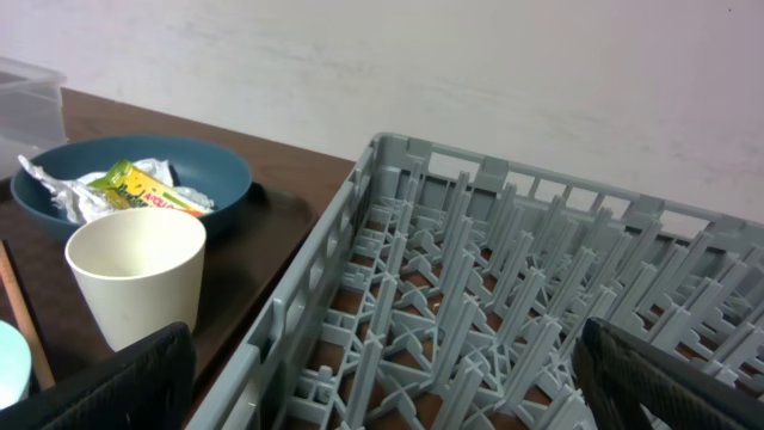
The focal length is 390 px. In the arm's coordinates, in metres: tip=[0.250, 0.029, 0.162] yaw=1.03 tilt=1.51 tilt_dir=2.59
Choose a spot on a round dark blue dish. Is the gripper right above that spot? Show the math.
Round dark blue dish: at (210, 171)
Where the gripper would land: below the picture
Offset right in the picture ≈ -0.186 m
Offset up in the picture ≈ 0.360 m
Picture right, in the arm's axes = (cos(yaw), sin(yaw)) = (cos(1.03), sin(1.03)) = (0.515, 0.857)
Picture up, in the arm's axes = (-sin(yaw), cos(yaw)) = (-0.857, 0.515)
Move = offset right * picture right + offset up * picture up = -0.186 * (0.515, 0.857) + 0.360 * (-0.857, 0.515) = (-0.404, 0.026) m
New position = tip + move = (0.250, 0.029) + (-0.404, 0.026) = (-0.154, 0.055) m
Distance to move = sqrt((-0.404)^2 + 0.026^2) = 0.405 m
Lined up (within 0.02 m)? 0.405 >= 0.02, so no
